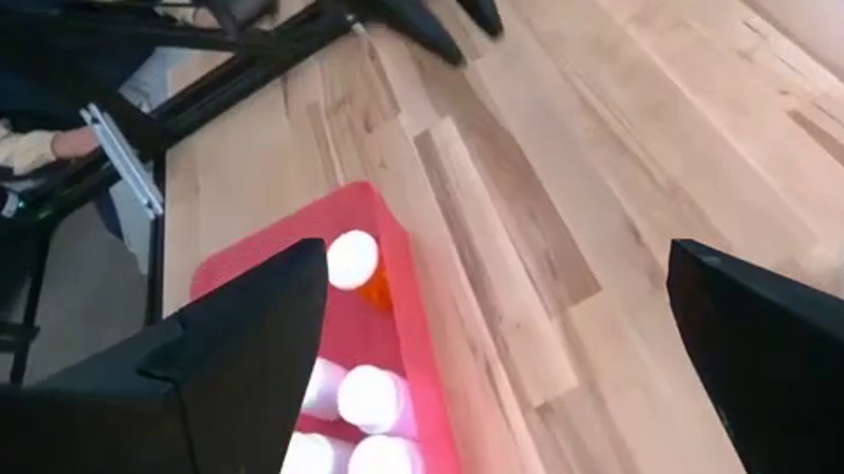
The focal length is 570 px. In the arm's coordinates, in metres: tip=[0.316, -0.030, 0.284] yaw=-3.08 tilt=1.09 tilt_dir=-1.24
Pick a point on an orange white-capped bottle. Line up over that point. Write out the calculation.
Orange white-capped bottle: at (358, 274)
Spot straight below the gripper: below the image
Error right in the image: about -0.201 m
Error up in the image: about 0.140 m
Image right, in the arm's axes = (cos(yaw), sin(yaw)) = (cos(-3.08), sin(-3.08)) = (-0.998, -0.062)
Image up, in the arm's axes = (-sin(yaw), cos(yaw)) = (0.062, -0.998)
Move = error right * image right + error up * image up = -0.201 * (-0.998, -0.062) + 0.140 * (0.062, -0.998) = (0.209, -0.127) m
Goal = tip + move = (0.316, -0.030) + (0.209, -0.127) = (0.525, -0.157) m
Distance to move = sqrt(0.209^2 + (-0.127)^2) = 0.245 m
Lined up already (within 0.02 m)? 0.245 >= 0.02, so no
